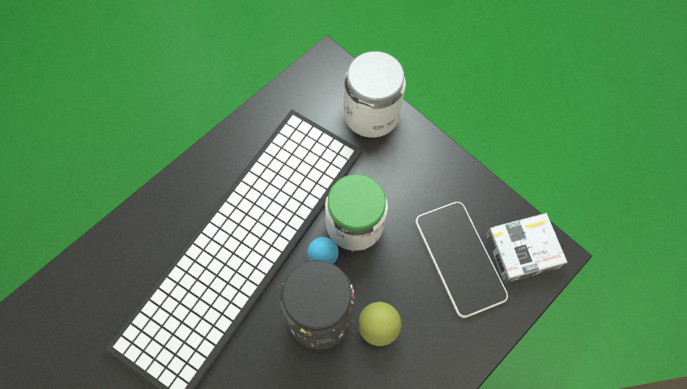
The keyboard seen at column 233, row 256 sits 0.838 m from the camera.
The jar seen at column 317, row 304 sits 0.683 m from the camera.
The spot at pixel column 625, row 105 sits 1.857 m from the camera.
